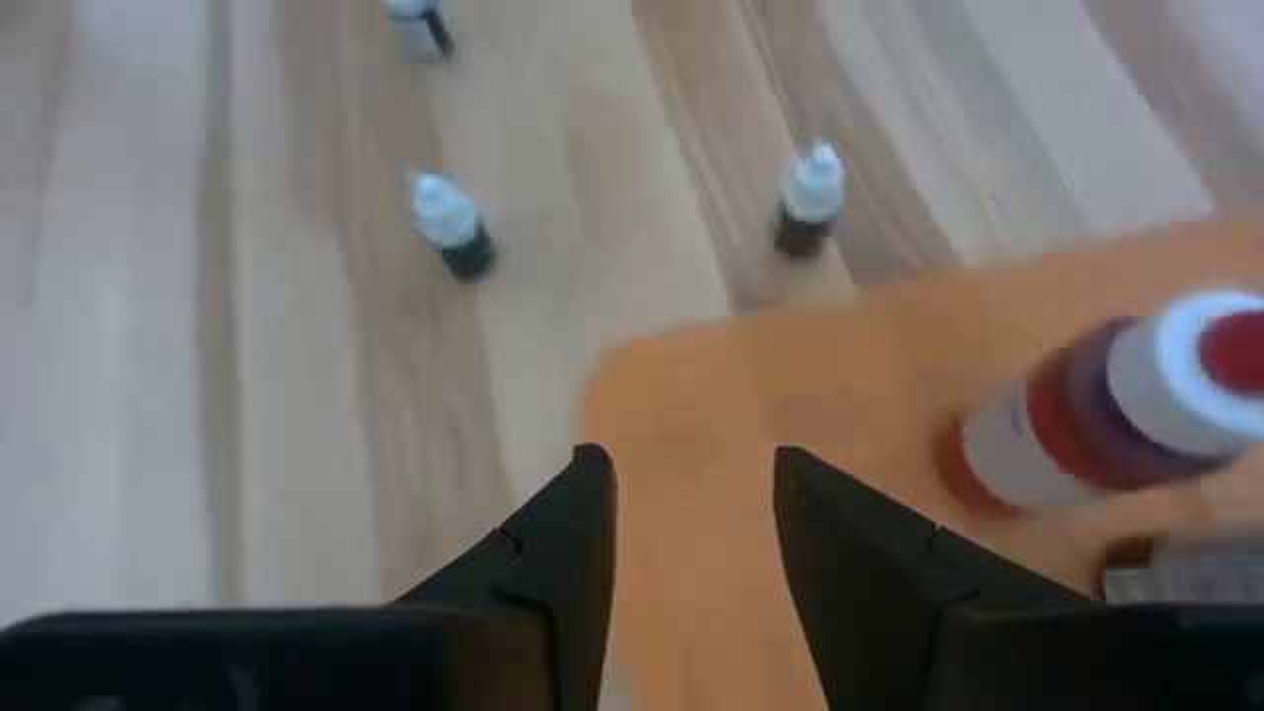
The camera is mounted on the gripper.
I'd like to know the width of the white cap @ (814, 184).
~18 mm
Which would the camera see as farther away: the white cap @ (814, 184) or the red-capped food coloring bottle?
the white cap
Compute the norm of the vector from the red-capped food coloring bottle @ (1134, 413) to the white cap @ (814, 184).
~105 mm
